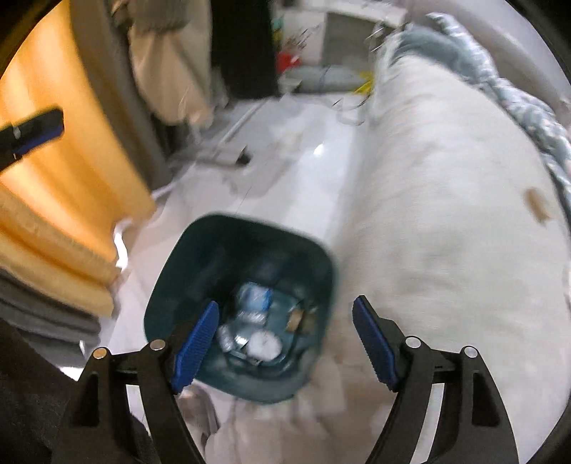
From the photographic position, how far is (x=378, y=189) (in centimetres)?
25.7

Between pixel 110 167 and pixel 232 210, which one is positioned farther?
pixel 232 210

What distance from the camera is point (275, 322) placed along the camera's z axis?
1.604 ft

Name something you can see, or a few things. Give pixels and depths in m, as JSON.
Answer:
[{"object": "white wad", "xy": [265, 345], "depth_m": 0.420}, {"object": "bin", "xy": [171, 281], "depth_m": 0.278}]

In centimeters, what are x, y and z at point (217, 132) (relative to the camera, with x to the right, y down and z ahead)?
(-28.8, -45.2, 81.0)

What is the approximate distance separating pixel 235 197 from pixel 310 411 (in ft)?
2.027

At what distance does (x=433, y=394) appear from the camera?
0.256 feet

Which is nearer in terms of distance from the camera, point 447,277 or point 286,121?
point 447,277

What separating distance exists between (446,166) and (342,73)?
1.295 metres

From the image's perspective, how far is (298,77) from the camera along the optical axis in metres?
0.976

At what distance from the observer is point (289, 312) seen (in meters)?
0.497

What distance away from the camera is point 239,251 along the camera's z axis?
38.5 cm

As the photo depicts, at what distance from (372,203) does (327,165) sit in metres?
0.537

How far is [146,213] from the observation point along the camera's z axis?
58.9cm

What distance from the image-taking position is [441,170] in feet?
0.554

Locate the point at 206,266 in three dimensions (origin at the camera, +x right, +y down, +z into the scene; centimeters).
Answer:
(-14.0, 4.5, 37.0)

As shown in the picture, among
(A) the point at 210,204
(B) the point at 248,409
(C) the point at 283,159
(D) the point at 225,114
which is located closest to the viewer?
(B) the point at 248,409

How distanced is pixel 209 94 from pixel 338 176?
491 mm
